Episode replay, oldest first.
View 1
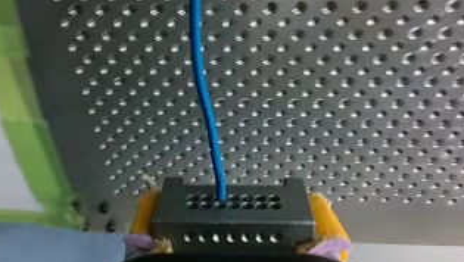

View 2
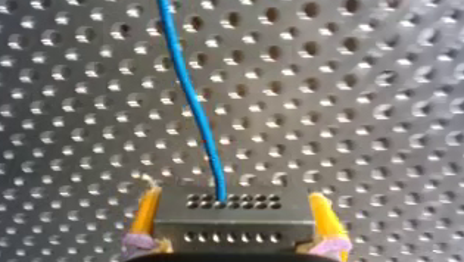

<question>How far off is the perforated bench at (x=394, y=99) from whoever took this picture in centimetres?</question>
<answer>24.7 centimeters.</answer>
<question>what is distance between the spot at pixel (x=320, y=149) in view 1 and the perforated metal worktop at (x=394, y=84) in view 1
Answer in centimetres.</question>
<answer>8.3 centimeters.</answer>
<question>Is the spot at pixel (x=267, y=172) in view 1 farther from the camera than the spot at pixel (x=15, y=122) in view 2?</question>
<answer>Yep.</answer>
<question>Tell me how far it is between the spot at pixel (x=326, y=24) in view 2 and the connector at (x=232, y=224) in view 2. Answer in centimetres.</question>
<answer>13.9 centimeters.</answer>
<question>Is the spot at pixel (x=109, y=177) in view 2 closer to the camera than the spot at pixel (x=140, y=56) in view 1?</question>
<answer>Yep.</answer>
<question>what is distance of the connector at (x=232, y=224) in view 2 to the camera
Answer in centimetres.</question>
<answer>13.6 centimeters.</answer>
